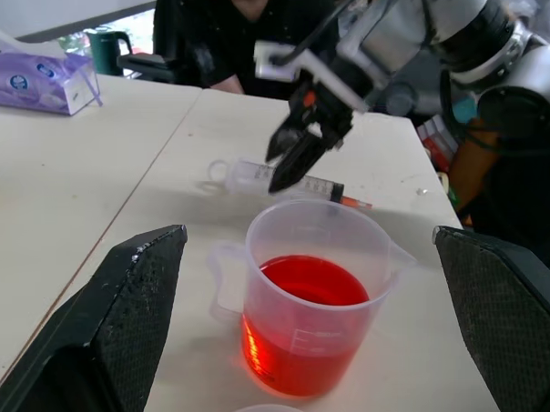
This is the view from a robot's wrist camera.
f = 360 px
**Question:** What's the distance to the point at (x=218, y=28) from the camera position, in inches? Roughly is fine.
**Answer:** 35

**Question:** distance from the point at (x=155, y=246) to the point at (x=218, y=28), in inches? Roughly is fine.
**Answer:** 37

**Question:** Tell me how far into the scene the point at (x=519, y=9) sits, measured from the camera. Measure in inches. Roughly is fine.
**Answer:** 47

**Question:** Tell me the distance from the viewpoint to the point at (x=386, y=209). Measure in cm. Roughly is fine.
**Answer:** 44

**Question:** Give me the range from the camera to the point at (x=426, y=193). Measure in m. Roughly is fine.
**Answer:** 0.48

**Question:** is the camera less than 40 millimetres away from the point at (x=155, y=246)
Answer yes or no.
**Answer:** no

